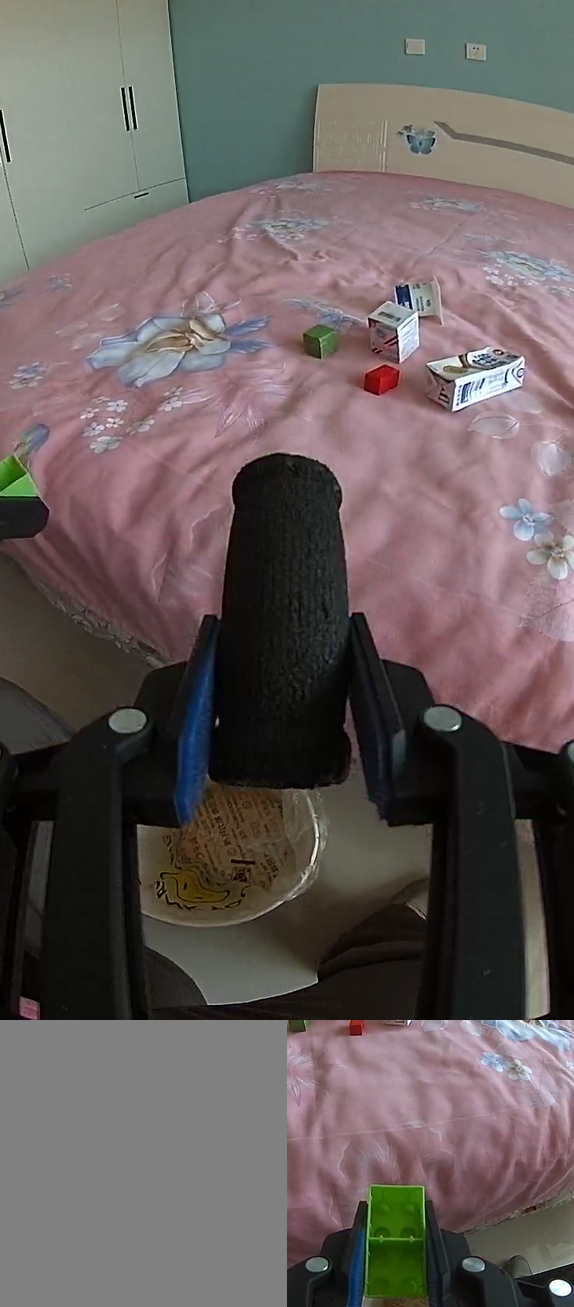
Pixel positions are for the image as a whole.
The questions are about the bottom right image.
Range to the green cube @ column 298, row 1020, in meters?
0.434 m, roughly.
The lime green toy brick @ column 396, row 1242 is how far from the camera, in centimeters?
The depth is 9.5 cm.
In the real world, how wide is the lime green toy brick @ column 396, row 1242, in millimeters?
21 mm or so.
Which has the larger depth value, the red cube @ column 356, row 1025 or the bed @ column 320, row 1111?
That's the red cube.
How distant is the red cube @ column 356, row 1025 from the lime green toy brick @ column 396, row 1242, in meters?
I get 0.401 m.
